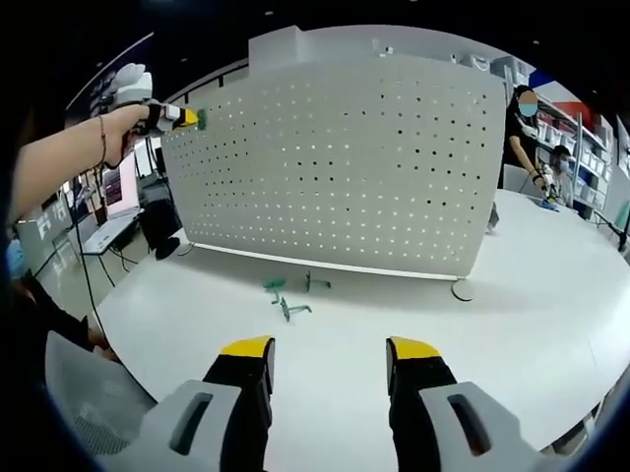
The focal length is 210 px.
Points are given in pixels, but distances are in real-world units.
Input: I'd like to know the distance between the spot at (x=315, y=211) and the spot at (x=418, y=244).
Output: 7.4 in
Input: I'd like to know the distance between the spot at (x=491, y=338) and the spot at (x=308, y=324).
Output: 11.8 in
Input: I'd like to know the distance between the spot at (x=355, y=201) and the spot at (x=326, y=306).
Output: 7.0 in
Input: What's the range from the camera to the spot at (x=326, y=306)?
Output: 13.0 in
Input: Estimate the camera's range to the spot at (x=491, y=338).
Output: 8.9 in
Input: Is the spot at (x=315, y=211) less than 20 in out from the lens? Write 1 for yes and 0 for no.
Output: 1
